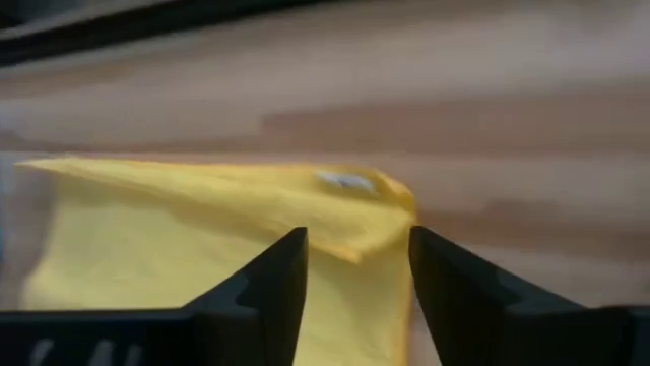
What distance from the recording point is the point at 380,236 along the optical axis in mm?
176

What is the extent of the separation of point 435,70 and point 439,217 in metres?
0.081

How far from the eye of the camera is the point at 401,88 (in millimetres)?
189

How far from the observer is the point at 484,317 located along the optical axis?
6.4 cm

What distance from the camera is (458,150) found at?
0.563 feet

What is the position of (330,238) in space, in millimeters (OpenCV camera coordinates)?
(-1, 31, 188)

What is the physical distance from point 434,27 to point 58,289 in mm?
354

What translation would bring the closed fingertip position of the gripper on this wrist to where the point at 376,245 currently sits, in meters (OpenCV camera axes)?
(0.013, 0.014, 0.067)

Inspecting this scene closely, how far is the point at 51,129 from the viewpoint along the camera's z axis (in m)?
0.321

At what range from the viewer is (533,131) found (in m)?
0.160

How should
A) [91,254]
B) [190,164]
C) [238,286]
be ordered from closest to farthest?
[238,286] → [190,164] → [91,254]

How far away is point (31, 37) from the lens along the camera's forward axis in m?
0.341

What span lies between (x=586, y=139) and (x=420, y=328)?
0.391 feet

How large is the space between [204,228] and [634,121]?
0.799 feet

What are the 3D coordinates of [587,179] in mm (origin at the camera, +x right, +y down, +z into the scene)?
(116, -2, 148)

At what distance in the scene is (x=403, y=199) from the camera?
17.6 centimetres

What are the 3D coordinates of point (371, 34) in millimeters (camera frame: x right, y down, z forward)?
(24, -92, 202)

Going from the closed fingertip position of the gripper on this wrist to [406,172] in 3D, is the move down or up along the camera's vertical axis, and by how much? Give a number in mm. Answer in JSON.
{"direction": "up", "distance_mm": 25}

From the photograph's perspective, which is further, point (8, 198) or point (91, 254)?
point (8, 198)

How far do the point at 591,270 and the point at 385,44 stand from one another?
6.15 inches

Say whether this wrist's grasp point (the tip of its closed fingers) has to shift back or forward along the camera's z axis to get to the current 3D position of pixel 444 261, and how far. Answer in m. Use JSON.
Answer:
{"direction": "back", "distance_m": 0.029}

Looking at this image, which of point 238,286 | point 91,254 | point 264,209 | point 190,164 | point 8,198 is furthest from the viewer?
point 8,198

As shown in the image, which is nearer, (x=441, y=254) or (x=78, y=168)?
(x=441, y=254)

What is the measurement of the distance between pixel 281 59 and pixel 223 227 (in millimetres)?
120

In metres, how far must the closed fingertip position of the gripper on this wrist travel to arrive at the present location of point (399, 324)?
0.084

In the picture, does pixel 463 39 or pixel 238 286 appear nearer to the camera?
pixel 238 286

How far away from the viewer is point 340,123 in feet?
0.657
